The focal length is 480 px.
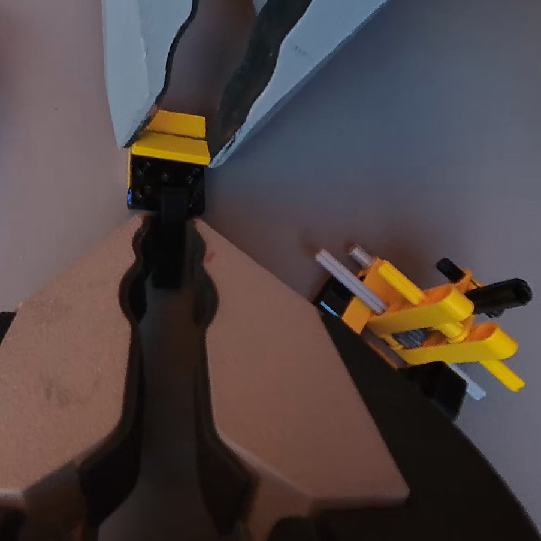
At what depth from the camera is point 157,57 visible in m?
0.113

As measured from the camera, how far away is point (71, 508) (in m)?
0.064

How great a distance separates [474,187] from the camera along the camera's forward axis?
8.65 inches

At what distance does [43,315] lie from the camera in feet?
0.286

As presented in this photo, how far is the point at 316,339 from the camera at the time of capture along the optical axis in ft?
0.306

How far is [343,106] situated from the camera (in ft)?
0.653

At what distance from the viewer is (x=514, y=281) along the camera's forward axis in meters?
0.146

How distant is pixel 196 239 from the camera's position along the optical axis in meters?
0.119

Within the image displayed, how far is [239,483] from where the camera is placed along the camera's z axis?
0.070 metres
